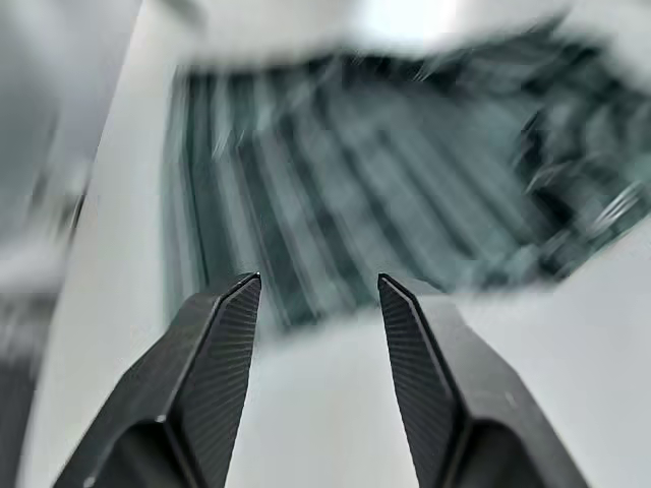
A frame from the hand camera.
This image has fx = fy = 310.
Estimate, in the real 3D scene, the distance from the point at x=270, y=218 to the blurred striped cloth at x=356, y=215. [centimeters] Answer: approx. 6.5 centimeters
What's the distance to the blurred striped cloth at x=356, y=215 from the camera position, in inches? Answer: approx. 9.1 inches
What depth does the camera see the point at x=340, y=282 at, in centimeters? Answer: approx. 19.9 centimeters
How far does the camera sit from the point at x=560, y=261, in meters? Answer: approx. 0.200 meters
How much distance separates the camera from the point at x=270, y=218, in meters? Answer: approx. 0.230 meters
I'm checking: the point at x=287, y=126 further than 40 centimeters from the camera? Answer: no
